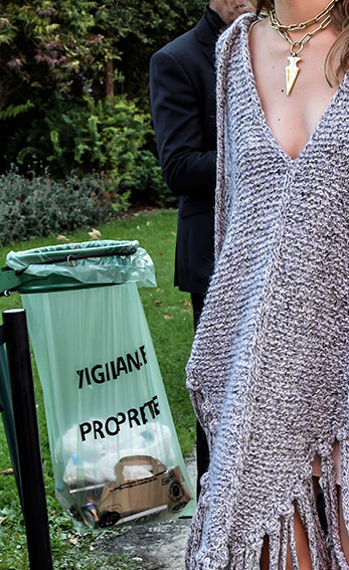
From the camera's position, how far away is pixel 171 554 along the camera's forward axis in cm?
405

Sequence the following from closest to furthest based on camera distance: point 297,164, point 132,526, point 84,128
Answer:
1. point 297,164
2. point 132,526
3. point 84,128

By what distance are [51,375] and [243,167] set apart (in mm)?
1585

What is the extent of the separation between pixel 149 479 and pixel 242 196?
1714 millimetres

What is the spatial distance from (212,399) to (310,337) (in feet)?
0.98

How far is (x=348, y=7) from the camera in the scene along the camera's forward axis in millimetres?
2298

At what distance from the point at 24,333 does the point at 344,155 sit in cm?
147

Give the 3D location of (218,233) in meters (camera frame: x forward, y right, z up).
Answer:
(2.56, 0.10, 0.12)

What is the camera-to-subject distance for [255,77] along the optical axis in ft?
7.86

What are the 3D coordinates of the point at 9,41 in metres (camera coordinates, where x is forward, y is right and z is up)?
(12.97, -1.91, 2.82)

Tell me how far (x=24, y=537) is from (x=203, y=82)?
6.74 ft

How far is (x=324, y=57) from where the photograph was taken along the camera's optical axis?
228 cm

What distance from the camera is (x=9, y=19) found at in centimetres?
1276

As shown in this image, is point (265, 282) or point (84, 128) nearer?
point (265, 282)

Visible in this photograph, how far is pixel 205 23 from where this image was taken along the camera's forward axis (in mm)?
3556

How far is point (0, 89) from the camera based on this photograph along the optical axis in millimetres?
13514

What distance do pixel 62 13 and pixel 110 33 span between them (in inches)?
79.4

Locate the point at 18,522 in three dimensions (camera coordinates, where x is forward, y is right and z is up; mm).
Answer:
(4583, -660, -1004)

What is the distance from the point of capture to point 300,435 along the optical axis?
2.21 m

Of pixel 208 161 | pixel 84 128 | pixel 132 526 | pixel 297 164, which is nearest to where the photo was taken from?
pixel 297 164

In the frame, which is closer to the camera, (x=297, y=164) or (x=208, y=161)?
(x=297, y=164)

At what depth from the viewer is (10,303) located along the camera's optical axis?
8729 millimetres

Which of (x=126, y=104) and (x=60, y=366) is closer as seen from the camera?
(x=60, y=366)
